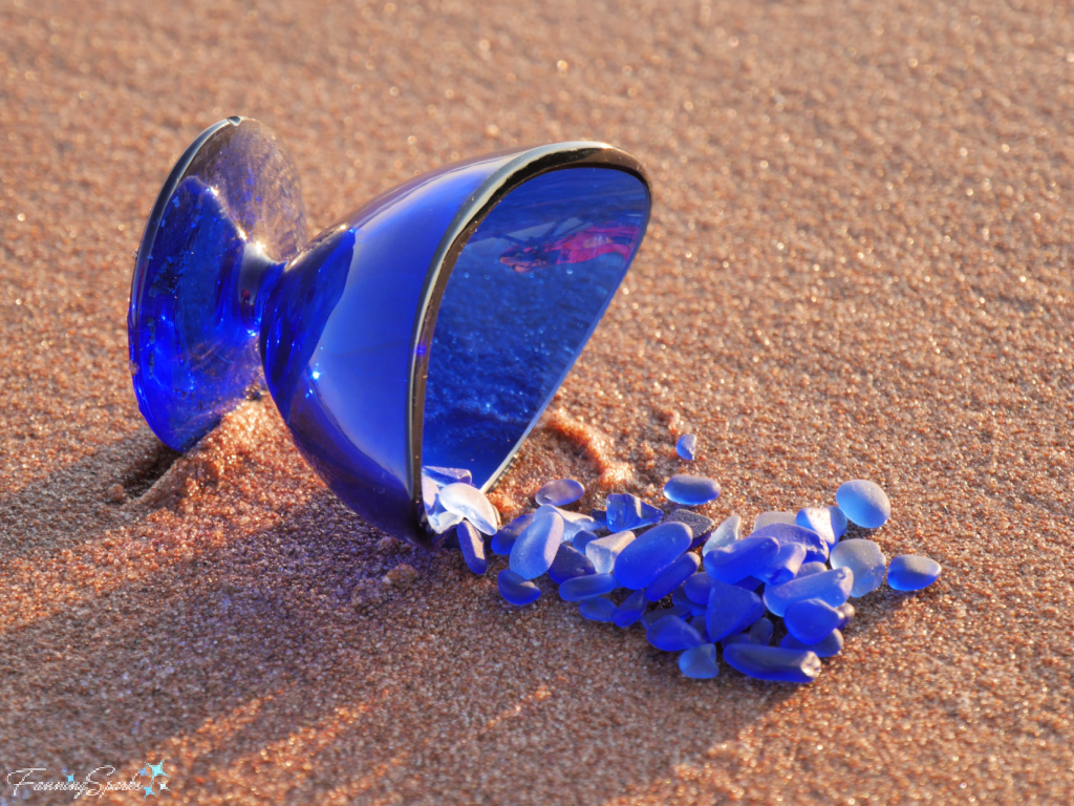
- Need depth of the pile of blue glass gem at x=688, y=568 from the camera. [inches] Roughly is fine. Return JSON.
- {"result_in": 13}
- What is the true 3D distance from the pile of blue glass gem at x=688, y=568 to the surface at x=248, y=554? [inches] Roughly is fine. Return JSON.
- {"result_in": 4}
- Depth to the glossy blue glass pebble at x=773, y=663, please. [inches] Roughly is fine. Return JSON.
- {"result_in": 12}
- From the glossy blue glass pebble at x=773, y=663, how far is the surface at x=429, y=650? [inches] Roughly is fine. Return JSON.
- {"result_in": 3}
- what is distance between the surface at x=8, y=226 and the surface at x=12, y=608
[inches] Roughly is fine. Return JSON.
- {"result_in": 6}
- Camera-to-surface at x=12, y=608 range? [inches] Roughly is fine. Return JSON.
- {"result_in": 13}
